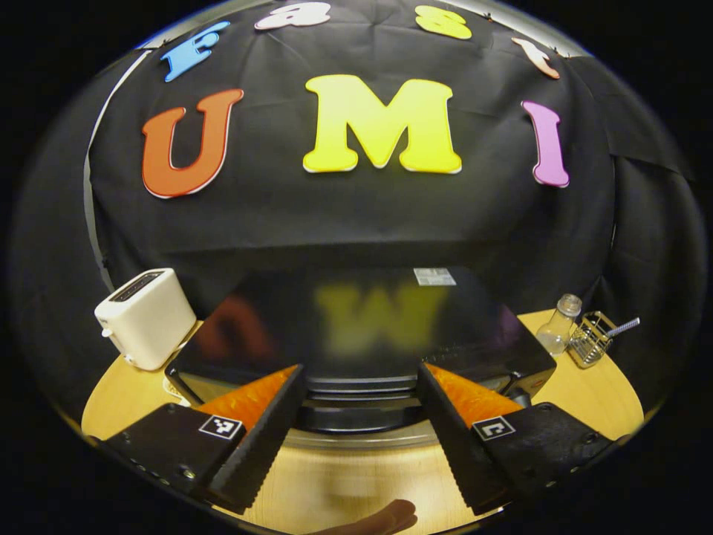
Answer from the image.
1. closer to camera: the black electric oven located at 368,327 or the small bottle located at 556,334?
the black electric oven
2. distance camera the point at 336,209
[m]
~0.446 metres
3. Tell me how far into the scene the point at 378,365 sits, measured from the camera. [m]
~0.147 metres
